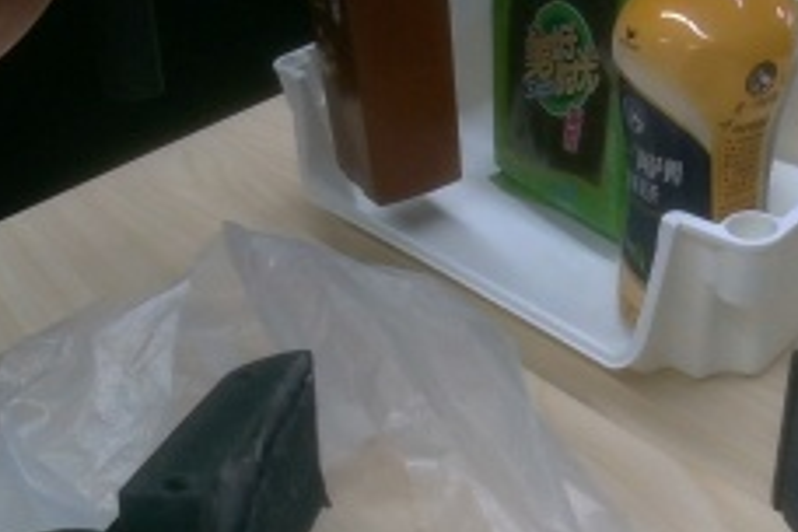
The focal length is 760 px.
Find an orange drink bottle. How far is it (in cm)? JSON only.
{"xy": [701, 89], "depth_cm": 23.6}
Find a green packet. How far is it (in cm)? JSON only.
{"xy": [554, 71], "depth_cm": 35.9}
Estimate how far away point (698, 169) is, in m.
0.257
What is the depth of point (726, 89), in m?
0.235
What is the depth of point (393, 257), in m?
0.392
